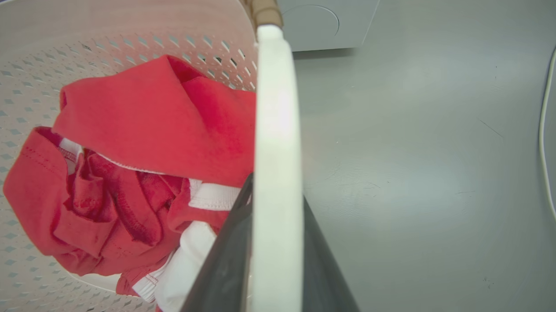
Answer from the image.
- Please tell me the depth of point 442,68 as seen from the camera.
- 35 cm
- Estimate the distance that separates point 354,242 and point 494,58.
- 38 cm
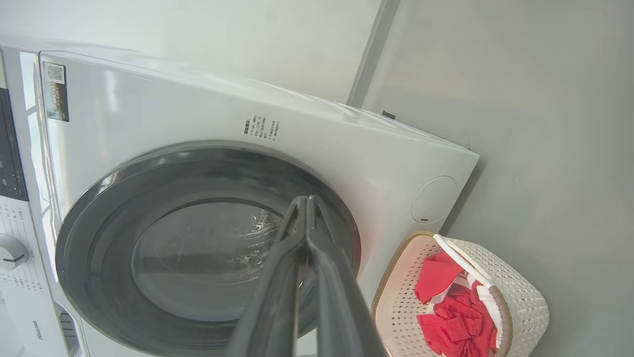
- Please tell me the depth of point 456,77 as seen from the camera.
- 59 cm
- Estimate the distance that separates point 105,267 and point 456,77.
- 81 cm
